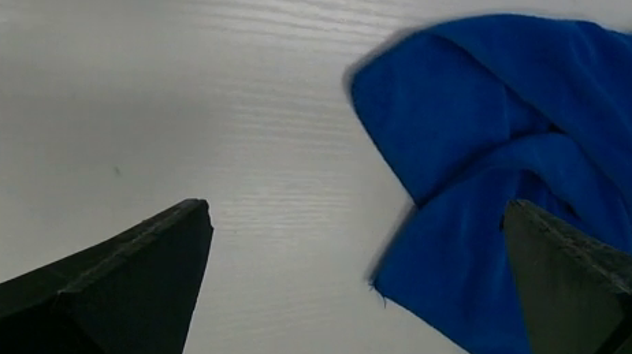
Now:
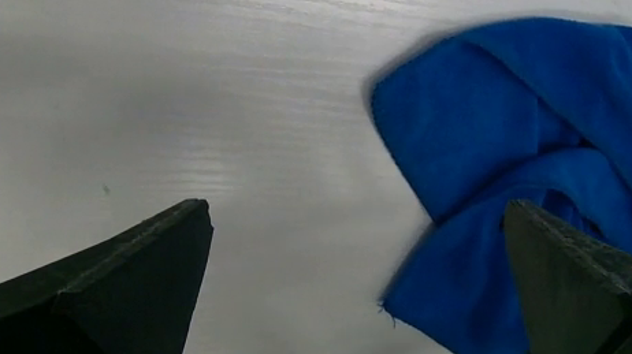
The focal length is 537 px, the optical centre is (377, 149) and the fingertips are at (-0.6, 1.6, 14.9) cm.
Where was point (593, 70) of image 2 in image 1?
[556, 61]
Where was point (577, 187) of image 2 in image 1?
[549, 170]
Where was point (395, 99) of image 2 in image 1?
[373, 89]
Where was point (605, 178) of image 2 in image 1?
[575, 161]
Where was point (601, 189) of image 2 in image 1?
[572, 171]
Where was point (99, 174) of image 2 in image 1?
[109, 166]
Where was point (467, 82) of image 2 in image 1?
[439, 73]
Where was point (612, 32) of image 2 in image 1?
[571, 26]
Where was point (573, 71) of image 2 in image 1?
[538, 63]
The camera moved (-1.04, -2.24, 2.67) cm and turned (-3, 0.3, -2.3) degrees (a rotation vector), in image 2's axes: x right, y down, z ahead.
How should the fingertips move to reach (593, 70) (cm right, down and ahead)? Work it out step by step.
Match in image 1: (556, 61)
Lens distortion: small
Corrected for the turn = (556, 61) rotated by (3, -0.3, 2.3) degrees = (559, 39)
Disparity in x = 559 - 593 = -34 px
Pixels from centre = 559 - 377 = 182 px
Depth = (focal length · move right - pixels from centre · move ahead) / disparity = (537 · (-1.04) - 182 · 2.67) / (-34) = (-558.48 - 485.94) / (-34) = -1044.42 / (-34) = 30.7 cm
Right of the camera = (x - centre x) · depth / focal length = (593 - 377) · 30.7 / 537 = 12.3 cm
Down from the camera = (y - centre y) · depth / focal length = (70 - 149) · 30.7 / 537 = -4.5 cm
From the fingertips = (right, down, depth) - fingertips = (12.3, -4.5, 30.7) - (-0.6, 1.6, 14.9) = (12.9, -6.1, 15.8) cm
Between the fingers? no
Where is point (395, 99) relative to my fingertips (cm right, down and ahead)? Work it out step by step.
Match in image 1: (373, 89)
Lens distortion: small
Corrected for the turn = (373, 89) rotated by (3, -0.3, 2.3) degrees = (373, 60)
Disparity in y = 60 - 99 = -39 px
Pixels from centre = 60 - 149 = -89 px
Depth = (focal length · move down - pixels from centre · move ahead) / disparity = (537 · (-2.24) - (-89) · 2.67) / (-39) = (-1202.88 - (-237.63)) / (-39) = -965.25 / (-39) = 24.8 cm
Right of the camera = (x - centre x) · depth / focal length = (395 - 377) · 24.8 / 537 = 0.8 cm
Down from the camera = (y - centre y) · depth / focal length = (99 - 149) · 24.8 / 537 = -2.3 cm
From the fingertips = (right, down, depth) - fingertips = (0.8, -2.3, 24.8) - (-0.6, 1.6, 14.9) = (1.4, -3.9, 9.9) cm
Between the fingers? no
